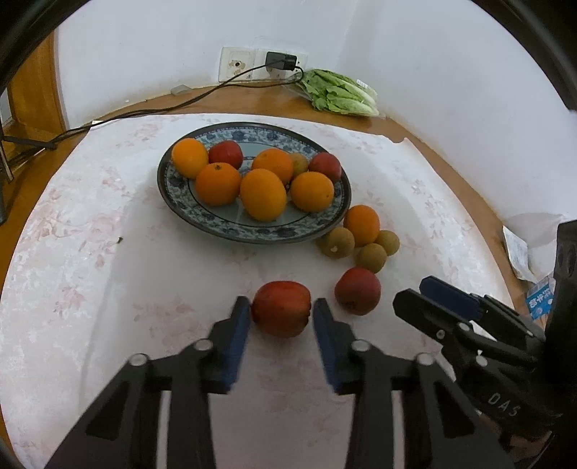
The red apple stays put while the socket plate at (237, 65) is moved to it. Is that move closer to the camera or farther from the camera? closer
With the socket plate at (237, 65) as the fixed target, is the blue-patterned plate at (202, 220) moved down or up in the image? up
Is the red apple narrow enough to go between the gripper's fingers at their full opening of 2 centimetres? no
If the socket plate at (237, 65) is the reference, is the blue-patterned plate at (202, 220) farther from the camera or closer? closer
